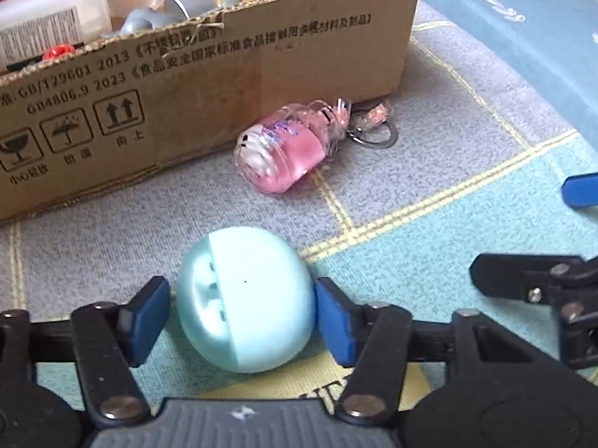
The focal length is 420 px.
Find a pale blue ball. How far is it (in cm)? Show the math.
Pixel: (245, 297)
Endpoints: (176, 300), (314, 300)
Size in the image = 314 - 176 = 138 px
Actual size ≈ 4.8 cm
Depth = focal length × actual size / size in the image = 420 × 4.8 / 138 = 14.6 cm
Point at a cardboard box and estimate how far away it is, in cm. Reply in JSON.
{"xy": [39, 137], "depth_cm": 16.0}
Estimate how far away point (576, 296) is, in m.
0.090
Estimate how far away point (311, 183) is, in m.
0.206
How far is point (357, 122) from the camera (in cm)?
23.0
